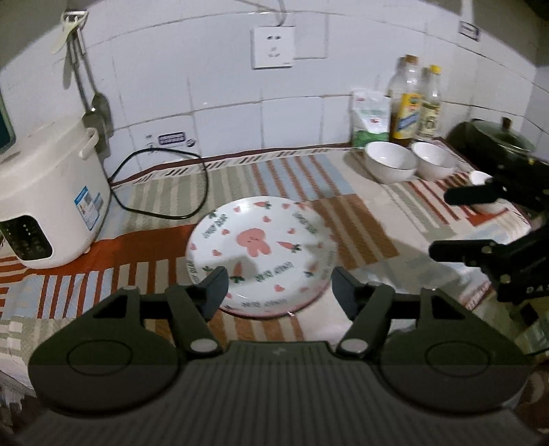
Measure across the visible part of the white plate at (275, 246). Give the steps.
True span ≈ 19.5 cm
Opposite edges: (186, 257), (335, 257)
Apparent span = 335 - 186 = 149 px
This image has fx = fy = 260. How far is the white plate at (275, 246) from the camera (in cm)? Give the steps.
Depth = focal length * true span / apparent span = 260 * 19.5 / 149 = 34.0 cm
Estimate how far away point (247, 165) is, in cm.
56.2
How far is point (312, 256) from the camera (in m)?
0.348
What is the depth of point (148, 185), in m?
0.512
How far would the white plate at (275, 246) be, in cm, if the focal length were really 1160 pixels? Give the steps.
Depth = focal length * true span / apparent span = 1160 * 19.5 / 149 = 151.8 cm
